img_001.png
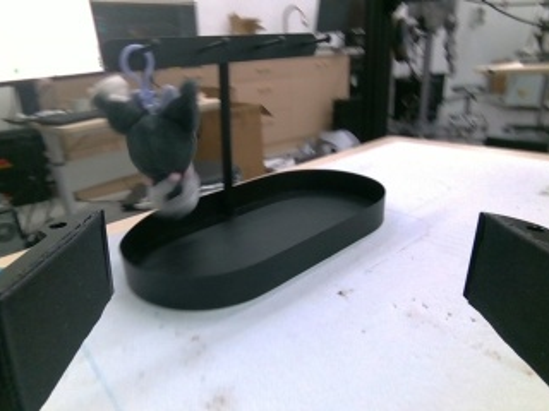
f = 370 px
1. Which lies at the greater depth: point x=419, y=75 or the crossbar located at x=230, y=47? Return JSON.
{"estimate": "point x=419, y=75"}
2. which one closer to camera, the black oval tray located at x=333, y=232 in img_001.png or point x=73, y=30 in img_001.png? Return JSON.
{"estimate": "black oval tray located at x=333, y=232 in img_001.png"}
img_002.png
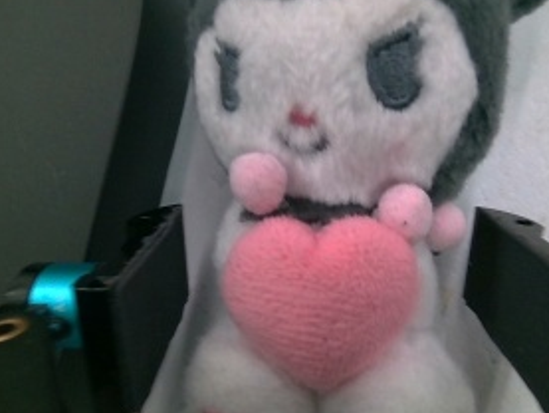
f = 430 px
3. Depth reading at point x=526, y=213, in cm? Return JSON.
{"estimate_cm": 10.5}
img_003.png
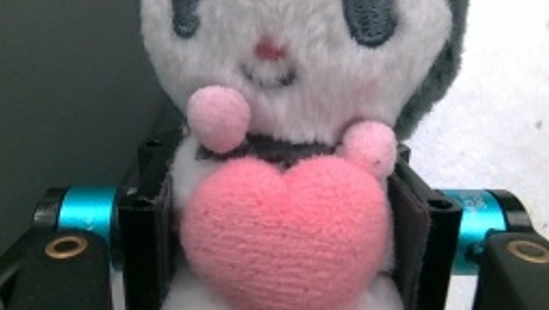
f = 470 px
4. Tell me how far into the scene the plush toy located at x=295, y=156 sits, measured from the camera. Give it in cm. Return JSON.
{"estimate_cm": 8.4}
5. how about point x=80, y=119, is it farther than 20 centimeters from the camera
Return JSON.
{"estimate": false}
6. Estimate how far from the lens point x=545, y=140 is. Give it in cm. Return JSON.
{"estimate_cm": 18.3}
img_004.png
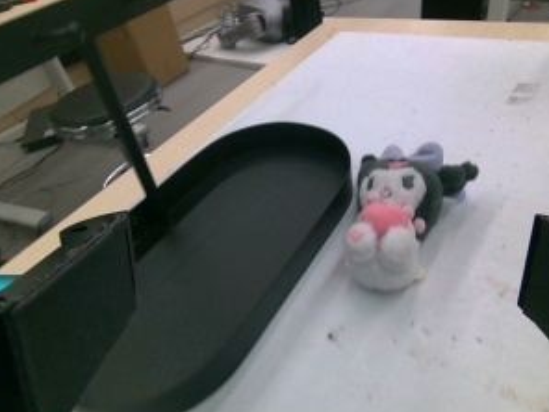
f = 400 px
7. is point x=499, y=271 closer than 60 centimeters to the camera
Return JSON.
{"estimate": true}
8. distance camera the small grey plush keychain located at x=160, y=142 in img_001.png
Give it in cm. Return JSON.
{"estimate_cm": 32.4}
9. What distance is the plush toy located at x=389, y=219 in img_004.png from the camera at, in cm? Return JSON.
{"estimate_cm": 25.0}
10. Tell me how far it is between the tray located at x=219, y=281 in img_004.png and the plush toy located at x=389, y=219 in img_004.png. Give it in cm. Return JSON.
{"estimate_cm": 13.6}
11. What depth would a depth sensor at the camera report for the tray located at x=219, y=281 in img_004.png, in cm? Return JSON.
{"estimate_cm": 30.6}
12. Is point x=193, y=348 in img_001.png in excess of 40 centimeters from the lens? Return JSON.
{"estimate": false}
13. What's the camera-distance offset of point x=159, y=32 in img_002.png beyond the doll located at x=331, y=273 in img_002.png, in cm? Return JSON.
{"estimate_cm": 4.5}
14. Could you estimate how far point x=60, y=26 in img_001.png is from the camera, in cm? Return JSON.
{"estimate_cm": 143.5}
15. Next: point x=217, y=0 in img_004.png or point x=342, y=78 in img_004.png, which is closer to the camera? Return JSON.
{"estimate": "point x=342, y=78 in img_004.png"}
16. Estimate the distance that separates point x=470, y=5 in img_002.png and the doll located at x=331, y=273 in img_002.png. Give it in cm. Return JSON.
{"estimate_cm": 4.3}
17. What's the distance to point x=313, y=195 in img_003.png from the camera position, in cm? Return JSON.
{"estimate_cm": 7.6}
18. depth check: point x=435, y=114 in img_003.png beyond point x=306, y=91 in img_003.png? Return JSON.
{"estimate": true}
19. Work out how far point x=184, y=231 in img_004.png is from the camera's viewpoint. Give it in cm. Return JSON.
{"estimate_cm": 35.8}
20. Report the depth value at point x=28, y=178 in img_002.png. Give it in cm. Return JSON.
{"estimate_cm": 12.8}
